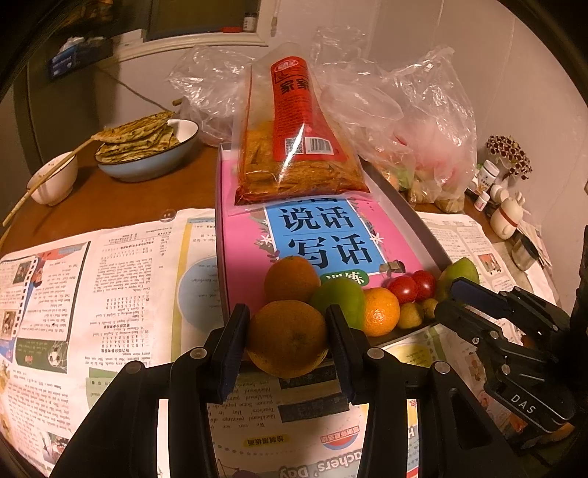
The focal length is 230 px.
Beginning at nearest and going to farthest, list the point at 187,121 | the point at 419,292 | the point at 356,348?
the point at 356,348 → the point at 419,292 → the point at 187,121

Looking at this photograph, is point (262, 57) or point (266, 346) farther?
point (262, 57)

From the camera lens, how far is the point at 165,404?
0.12 m

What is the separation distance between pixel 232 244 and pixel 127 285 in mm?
112

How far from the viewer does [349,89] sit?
0.25 metres

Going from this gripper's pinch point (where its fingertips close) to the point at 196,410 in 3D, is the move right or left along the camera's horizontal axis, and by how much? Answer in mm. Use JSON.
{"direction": "left", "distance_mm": 27}

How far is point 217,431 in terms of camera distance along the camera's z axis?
0.366 feet

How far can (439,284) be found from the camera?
0.17 m

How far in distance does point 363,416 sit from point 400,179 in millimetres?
329

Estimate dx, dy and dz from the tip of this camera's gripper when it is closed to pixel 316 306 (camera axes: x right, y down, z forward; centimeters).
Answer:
(1.7, 0.0, 0.8)

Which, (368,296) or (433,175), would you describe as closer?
(368,296)

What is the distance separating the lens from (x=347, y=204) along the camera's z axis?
0.931 feet

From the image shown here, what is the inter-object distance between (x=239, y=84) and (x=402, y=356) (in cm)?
42.1

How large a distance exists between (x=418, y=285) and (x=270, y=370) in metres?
0.16

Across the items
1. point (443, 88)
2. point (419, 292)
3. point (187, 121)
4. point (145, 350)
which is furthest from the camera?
point (187, 121)

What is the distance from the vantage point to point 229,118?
32.3 centimetres

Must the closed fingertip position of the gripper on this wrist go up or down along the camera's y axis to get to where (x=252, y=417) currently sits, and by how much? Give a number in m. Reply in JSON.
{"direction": "down", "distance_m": 0.079}

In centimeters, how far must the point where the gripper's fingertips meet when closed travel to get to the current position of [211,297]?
8.3

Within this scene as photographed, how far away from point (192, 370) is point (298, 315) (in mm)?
53

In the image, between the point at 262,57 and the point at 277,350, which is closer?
the point at 277,350

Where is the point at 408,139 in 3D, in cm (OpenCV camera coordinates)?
(17.6, -16.6, 27.2)

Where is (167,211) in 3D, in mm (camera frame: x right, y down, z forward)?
(-146, -48, 241)

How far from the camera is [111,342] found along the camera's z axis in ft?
0.43

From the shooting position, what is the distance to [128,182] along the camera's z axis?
27.2 centimetres

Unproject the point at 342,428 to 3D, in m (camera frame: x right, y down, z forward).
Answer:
(0.039, 0.128, 0.125)

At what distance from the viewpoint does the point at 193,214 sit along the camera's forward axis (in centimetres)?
24.4

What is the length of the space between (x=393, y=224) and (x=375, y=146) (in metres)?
0.12
